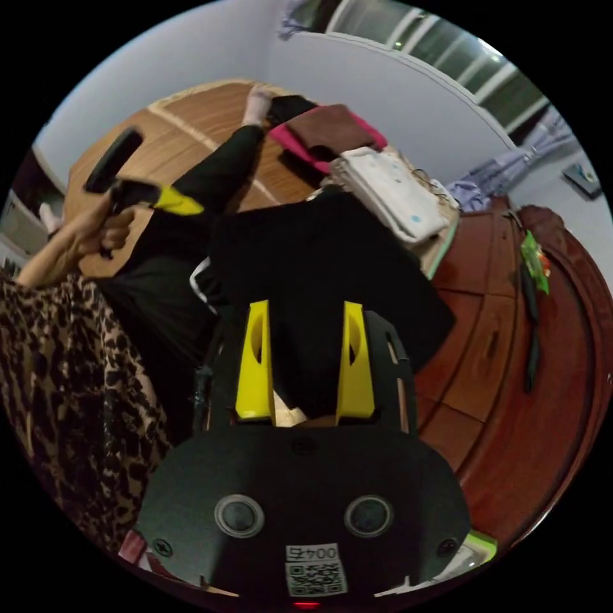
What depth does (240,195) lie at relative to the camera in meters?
0.505

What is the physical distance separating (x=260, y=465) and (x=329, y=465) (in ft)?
0.065

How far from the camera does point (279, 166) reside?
564mm

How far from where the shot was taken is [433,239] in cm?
60.0

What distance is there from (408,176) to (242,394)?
75.9cm

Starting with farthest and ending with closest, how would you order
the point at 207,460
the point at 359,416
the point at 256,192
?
the point at 256,192, the point at 359,416, the point at 207,460

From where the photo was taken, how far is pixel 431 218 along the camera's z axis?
16.88 inches

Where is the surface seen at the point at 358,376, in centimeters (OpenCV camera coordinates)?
(2.1, 2.8, 7.3)

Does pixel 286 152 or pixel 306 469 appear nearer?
pixel 306 469

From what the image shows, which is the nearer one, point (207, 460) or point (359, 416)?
point (207, 460)

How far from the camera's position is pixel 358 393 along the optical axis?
0.066 meters

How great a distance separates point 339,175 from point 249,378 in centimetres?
57.0

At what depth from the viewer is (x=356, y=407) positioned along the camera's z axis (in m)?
0.062

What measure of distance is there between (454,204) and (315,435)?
1288mm

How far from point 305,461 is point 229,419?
1.29 inches

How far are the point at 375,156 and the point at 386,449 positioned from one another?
2.157ft

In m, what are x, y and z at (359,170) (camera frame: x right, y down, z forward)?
(0.136, -0.380, 0.383)

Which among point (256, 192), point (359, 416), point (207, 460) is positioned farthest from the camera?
point (256, 192)

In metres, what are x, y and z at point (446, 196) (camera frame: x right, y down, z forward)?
(0.815, -0.679, 0.742)

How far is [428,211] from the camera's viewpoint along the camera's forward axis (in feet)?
1.426

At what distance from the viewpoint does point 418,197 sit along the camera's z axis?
0.446m

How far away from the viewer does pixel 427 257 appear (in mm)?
585
